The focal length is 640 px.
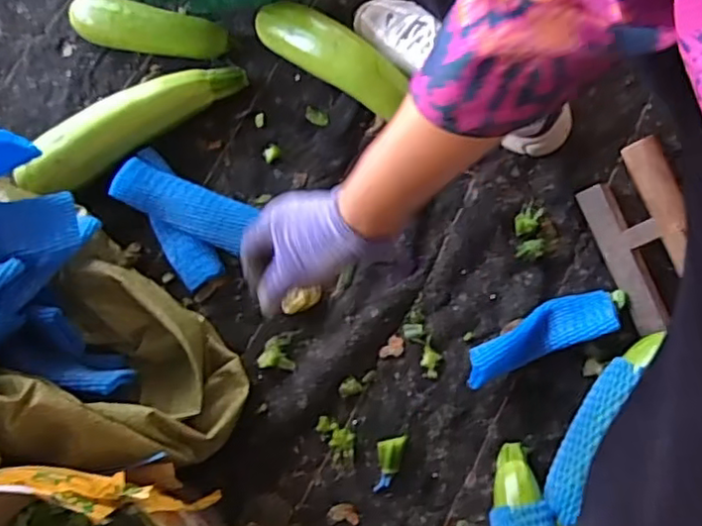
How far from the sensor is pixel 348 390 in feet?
2.146

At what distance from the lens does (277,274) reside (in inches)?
18.76

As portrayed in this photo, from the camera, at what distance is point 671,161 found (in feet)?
1.660

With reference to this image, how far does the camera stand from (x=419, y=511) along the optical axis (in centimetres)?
63.6

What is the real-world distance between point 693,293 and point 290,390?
0.401 meters

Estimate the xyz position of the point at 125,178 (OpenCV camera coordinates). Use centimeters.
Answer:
(-22.8, -8.7, 67.0)

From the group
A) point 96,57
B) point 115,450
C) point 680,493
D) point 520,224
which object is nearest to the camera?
point 680,493

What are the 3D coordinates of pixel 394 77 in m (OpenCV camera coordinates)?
(0.045, -0.192, 0.651)

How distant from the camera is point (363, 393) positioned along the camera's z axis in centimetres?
65.8

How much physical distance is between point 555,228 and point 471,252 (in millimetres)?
93

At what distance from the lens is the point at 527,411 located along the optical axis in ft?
2.106

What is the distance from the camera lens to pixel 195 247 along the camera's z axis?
2.208 ft

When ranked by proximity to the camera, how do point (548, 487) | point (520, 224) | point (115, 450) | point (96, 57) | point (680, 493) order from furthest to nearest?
1. point (96, 57)
2. point (520, 224)
3. point (548, 487)
4. point (115, 450)
5. point (680, 493)

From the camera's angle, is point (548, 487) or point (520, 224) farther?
point (520, 224)

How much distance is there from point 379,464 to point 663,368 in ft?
1.073

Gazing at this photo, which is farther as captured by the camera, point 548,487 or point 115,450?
point 548,487

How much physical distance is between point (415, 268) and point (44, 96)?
464 mm

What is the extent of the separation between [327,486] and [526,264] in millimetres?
304

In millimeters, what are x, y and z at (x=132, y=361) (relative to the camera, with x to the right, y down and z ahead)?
(-208, 94, 638)

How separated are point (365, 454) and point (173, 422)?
0.192m

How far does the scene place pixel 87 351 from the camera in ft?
2.108

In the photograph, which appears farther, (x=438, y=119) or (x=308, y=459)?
(x=308, y=459)

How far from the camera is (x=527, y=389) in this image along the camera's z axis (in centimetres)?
64.6
